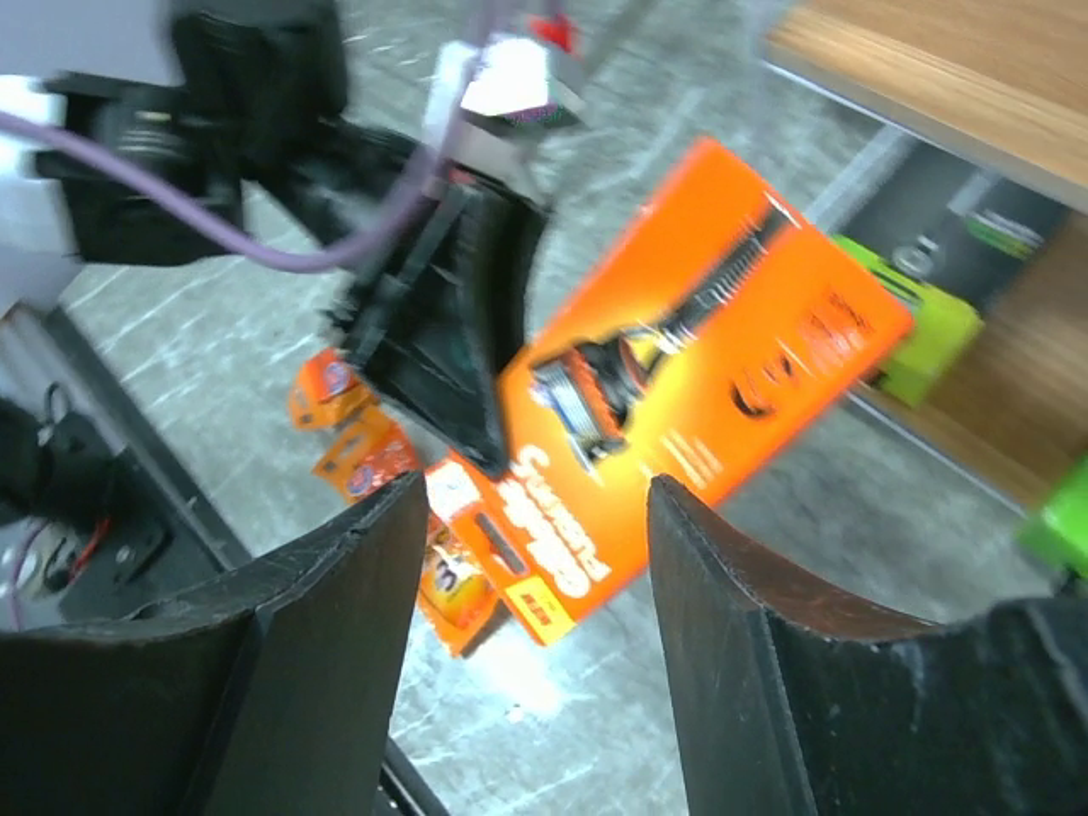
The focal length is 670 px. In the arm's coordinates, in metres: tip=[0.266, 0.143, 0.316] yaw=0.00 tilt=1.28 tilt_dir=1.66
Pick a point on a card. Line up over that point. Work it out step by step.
Card: at (714, 366)
Where the gripper would land: (699, 611)
Error right in the image ≈ 0.037 m
Error up in the image ≈ 0.069 m
Image right, in the arm's axes = (cos(yaw), sin(yaw)) = (cos(0.00), sin(0.00)) = (1.000, 0.000)
Image up, in the arm's axes = (-sin(yaw), cos(yaw)) = (0.000, 1.000)
Move = error right · image right + error up · image up = 0.037 · (1.000, 0.000) + 0.069 · (0.000, 1.000) = (0.037, 0.069) m
New position = tip + move = (0.266, 0.143) + (0.037, 0.069) = (0.303, 0.212) m
Distance to move = √(0.037² + 0.069²) = 0.078 m
Lined up before the move (within 0.02 m)? 0.078 ≥ 0.02, so no
